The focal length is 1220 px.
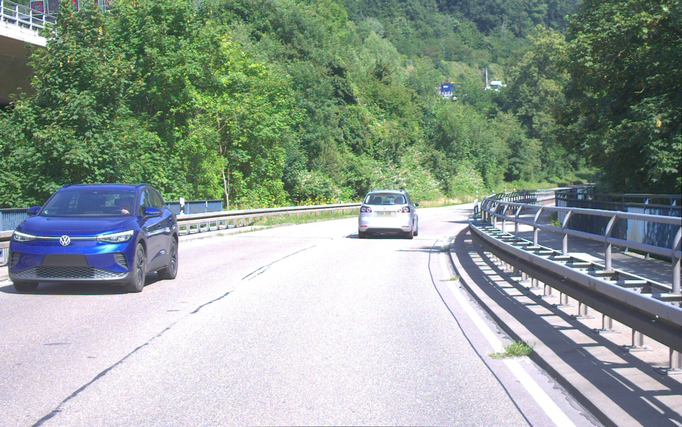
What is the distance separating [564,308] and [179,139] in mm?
31500

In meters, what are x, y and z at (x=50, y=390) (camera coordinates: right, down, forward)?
(-2.14, 1.33, 9.04)

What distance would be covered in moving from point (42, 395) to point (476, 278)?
11.3 metres

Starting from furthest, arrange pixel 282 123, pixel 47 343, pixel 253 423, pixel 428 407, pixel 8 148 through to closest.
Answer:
pixel 282 123, pixel 8 148, pixel 47 343, pixel 428 407, pixel 253 423

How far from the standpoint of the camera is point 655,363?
9.92 metres

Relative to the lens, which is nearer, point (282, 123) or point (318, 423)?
point (318, 423)

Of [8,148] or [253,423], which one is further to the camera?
[8,148]

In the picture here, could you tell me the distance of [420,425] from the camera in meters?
7.87

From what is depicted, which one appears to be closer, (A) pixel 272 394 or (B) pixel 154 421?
(B) pixel 154 421

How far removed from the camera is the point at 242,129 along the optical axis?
57201 mm

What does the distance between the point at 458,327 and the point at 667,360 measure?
3.44 meters

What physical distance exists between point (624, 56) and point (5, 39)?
41468mm

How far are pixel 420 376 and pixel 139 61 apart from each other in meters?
27.6

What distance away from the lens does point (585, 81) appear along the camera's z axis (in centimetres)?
2537

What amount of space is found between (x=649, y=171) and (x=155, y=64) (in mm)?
20658

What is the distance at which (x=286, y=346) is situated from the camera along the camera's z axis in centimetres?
1168

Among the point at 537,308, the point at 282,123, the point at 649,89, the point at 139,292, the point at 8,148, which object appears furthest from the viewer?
the point at 282,123

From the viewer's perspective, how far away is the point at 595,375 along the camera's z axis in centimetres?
944

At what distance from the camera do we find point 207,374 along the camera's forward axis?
9.88m

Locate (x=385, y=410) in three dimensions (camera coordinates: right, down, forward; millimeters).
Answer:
(322, 1380, 8434)

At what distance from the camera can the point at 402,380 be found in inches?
379

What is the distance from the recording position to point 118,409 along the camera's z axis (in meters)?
8.34

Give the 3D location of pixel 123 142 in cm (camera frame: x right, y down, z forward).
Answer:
(-690, -214, 3908)
